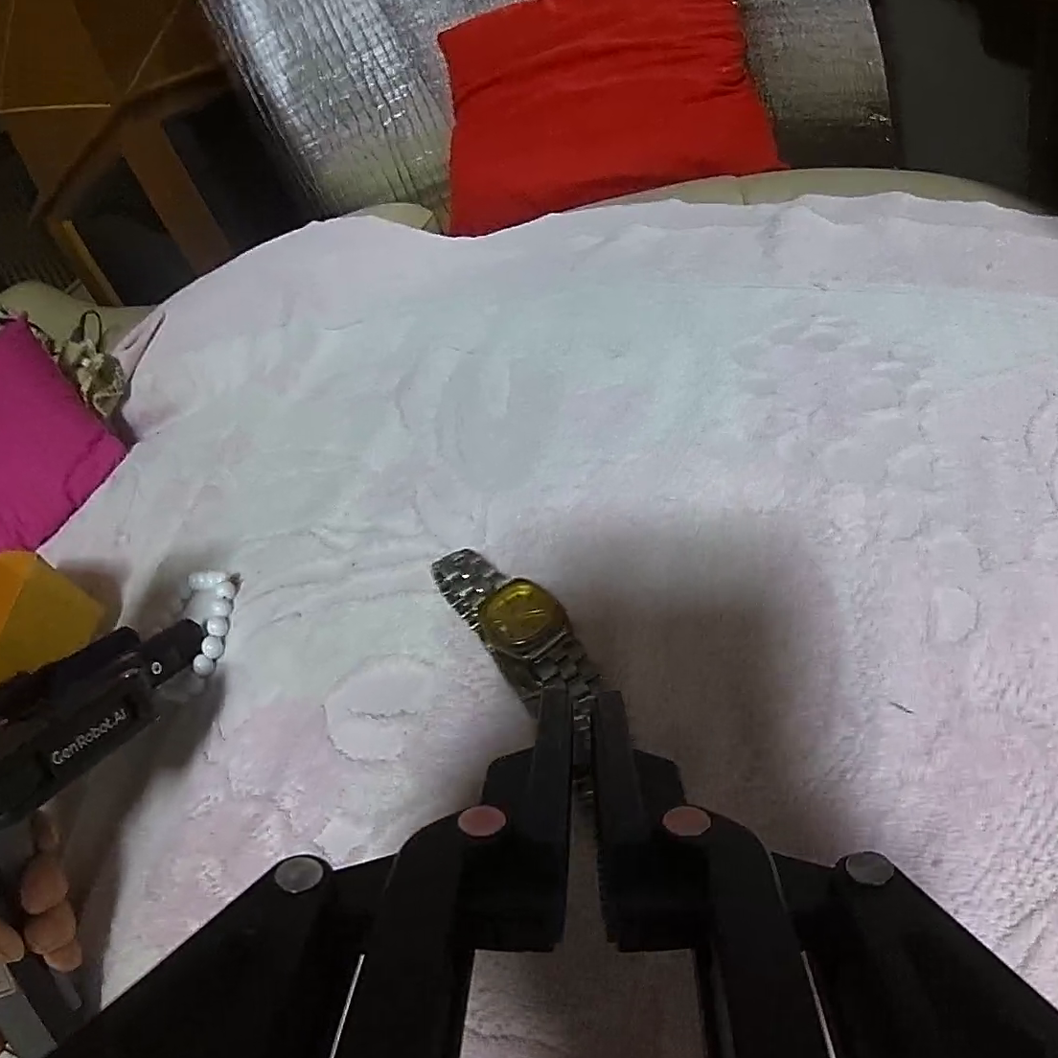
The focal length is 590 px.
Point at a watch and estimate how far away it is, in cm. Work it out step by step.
Location: (522, 626)
Endpoints: (493, 657), (562, 606)
Apparent size = √((562 - 493)² + (657 - 606)²) = 86 px
Real size ≈ 2.5 cm
Distance = focal length · real size / apparent size = 590 · 2.5 / 86 = 17.2 cm
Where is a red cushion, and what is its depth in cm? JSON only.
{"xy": [612, 84], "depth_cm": 52.1}
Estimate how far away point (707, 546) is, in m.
0.182
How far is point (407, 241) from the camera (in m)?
0.541
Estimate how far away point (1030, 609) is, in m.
0.130
